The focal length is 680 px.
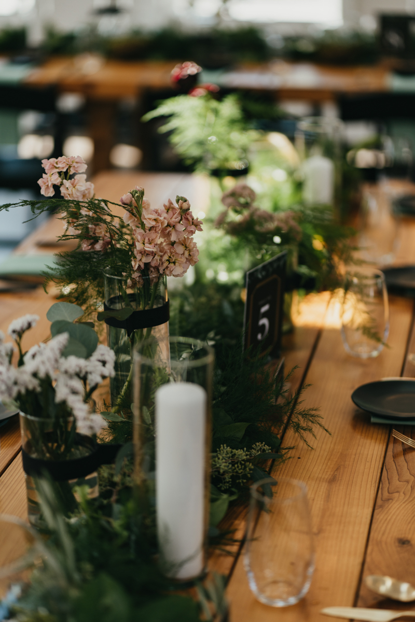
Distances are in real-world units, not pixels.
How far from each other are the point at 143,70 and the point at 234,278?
3.74 metres

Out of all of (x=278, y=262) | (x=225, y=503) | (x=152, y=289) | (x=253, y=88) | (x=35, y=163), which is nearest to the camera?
(x=225, y=503)

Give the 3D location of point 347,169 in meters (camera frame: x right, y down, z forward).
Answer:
(0.47, -0.48, 2.30)

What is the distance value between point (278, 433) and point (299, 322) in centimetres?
53

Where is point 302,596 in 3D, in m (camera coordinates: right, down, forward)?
(0.10, 0.29, 0.69)

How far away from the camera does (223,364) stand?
1.07 metres

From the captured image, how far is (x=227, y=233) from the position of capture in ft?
4.36

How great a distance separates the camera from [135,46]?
5.20m

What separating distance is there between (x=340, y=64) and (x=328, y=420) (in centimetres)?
459

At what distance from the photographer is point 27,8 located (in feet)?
23.0

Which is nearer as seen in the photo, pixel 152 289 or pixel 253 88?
pixel 152 289

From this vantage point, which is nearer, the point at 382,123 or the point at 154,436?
the point at 154,436

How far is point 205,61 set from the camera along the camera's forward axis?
489 cm

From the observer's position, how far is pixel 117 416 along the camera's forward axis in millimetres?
903

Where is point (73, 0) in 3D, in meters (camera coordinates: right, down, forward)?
(-1.40, -3.26, 7.13)

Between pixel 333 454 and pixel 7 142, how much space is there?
3.01 metres

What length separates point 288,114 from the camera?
215cm

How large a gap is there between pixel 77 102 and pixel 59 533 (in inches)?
279

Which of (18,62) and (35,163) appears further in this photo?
(18,62)

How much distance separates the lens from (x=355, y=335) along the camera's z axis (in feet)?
4.41

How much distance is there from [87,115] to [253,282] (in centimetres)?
390

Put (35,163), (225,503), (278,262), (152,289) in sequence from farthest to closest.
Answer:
(35,163) → (278,262) → (152,289) → (225,503)

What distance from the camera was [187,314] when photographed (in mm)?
1304
